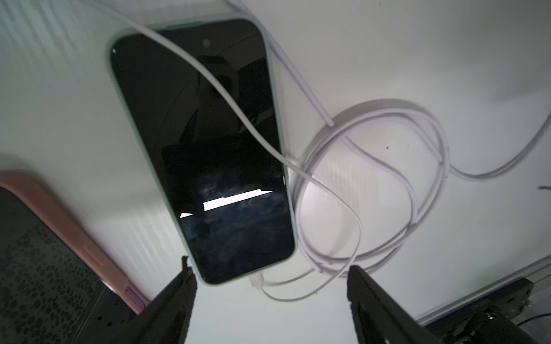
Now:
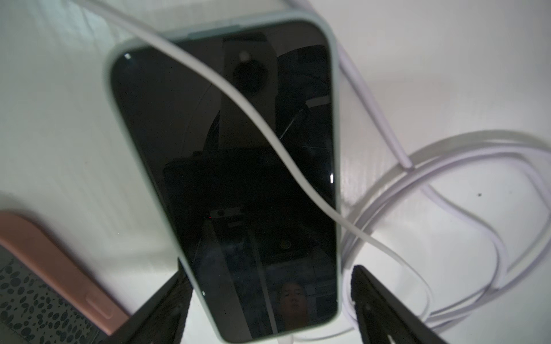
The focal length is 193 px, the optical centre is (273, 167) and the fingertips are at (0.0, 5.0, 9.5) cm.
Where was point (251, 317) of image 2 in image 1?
[226, 257]
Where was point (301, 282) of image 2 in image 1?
[263, 222]
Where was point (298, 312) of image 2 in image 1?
[264, 250]
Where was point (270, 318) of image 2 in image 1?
[242, 257]
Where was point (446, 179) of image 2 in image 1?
[359, 133]
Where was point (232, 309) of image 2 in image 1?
[210, 251]
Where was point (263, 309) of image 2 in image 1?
[236, 250]
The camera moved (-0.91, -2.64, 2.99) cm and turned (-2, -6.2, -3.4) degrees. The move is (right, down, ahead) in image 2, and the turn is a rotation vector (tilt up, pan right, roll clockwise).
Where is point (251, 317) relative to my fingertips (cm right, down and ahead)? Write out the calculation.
Match in image 1: (226, 257)
Lens distortion: small
Without the rotation = (226, 257) rotated by (2, 6.2, 3.4) degrees = (243, 245)
Disparity in y = 245 - 317 = -72 px
Pixels from centre = 245 - 167 = 78 px
Depth = (focal length · move down - pixels from centre · move ahead) / disparity = (193 · (-2.64) - 78 · 2.99) / (-72) = (-509.52 - 233.22) / (-72) = -742.74 / (-72) = 10.3 cm
Right of the camera ≈ -1.1 cm
Down from the camera ≈ 7.5 cm
From the fingertips = (right, down, depth) - fingertips = (-1.1, 7.5, 10.3) - (0.0, 5.0, 9.5) = (-1.1, 2.5, 0.8) cm
Between the fingers? no
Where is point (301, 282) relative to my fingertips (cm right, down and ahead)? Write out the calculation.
Match in image 1: (263, 222)
Lens distortion: small
Without the rotation = (263, 222) rotated by (2, 6.2, 3.4) degrees = (281, 215)
Disparity in y = 215 - 282 = -67 px
Pixels from centre = 215 - 167 = 48 px
Depth = (focal length · move down - pixels from centre · move ahead) / disparity = (193 · (-2.64) - 48 · 2.99) / (-67) = (-509.52 - 143.52) / (-67) = -653.04 / (-67) = 9.7 cm
Right of the camera ≈ 1.4 cm
Down from the camera ≈ 5.5 cm
From the fingertips = (right, down, depth) - fingertips = (1.4, 5.5, 9.7) - (0.0, 5.0, 9.5) = (1.4, 0.5, 0.2) cm
Between the fingers? yes
